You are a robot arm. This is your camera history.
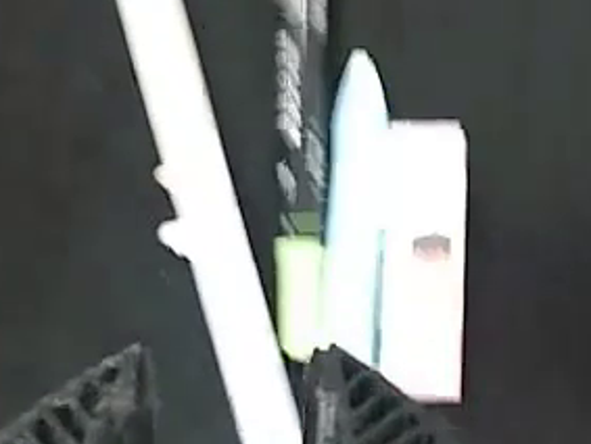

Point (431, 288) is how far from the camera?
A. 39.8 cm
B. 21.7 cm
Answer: B
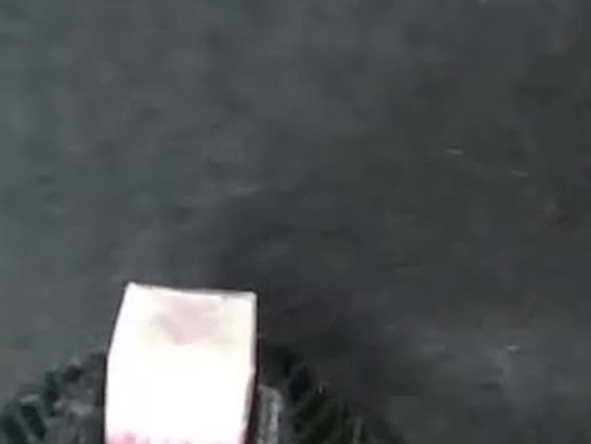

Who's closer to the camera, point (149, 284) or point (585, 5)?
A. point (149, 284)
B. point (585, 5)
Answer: B
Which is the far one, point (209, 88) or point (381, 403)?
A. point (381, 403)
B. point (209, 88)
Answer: A
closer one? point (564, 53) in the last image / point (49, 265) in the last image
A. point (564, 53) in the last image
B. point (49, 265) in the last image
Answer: A
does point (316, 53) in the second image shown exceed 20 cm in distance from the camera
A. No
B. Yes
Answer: A
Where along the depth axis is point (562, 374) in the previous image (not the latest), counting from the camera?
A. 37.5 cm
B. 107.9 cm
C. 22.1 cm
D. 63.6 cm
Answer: C
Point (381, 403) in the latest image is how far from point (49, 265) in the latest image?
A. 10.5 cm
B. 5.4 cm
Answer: B
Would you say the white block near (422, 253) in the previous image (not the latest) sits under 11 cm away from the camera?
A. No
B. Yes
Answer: A
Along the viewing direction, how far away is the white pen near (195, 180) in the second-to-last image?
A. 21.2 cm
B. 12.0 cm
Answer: A
